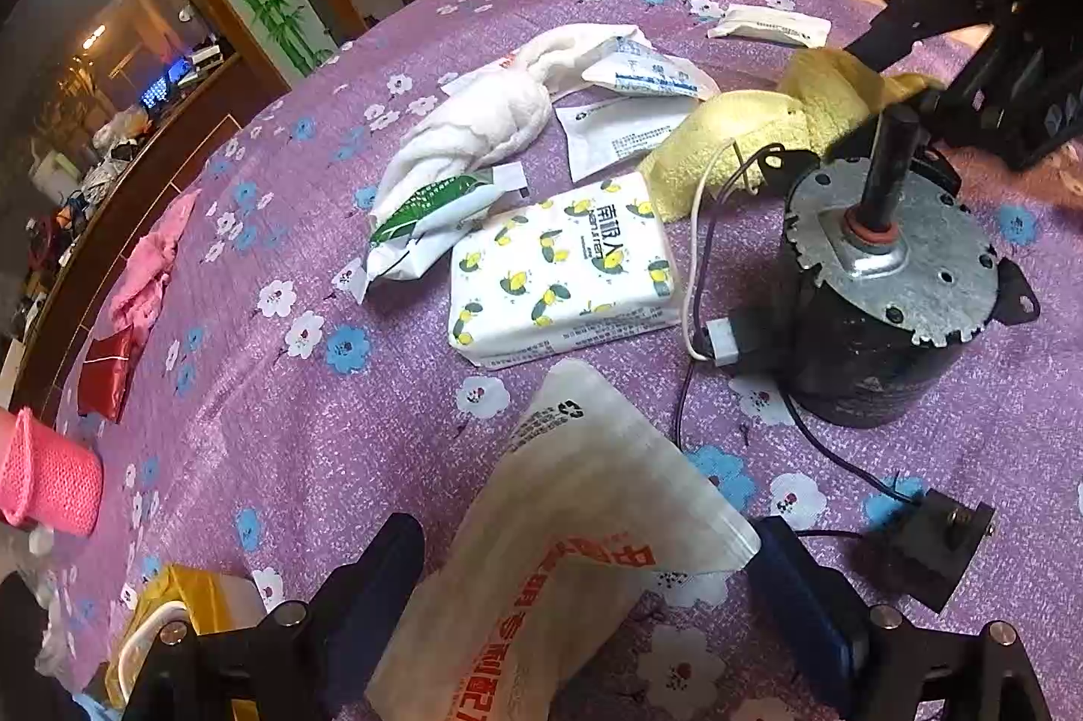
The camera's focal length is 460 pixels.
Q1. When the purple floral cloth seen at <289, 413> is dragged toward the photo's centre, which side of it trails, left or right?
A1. left

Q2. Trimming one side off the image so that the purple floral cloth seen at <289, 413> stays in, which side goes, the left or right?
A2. right

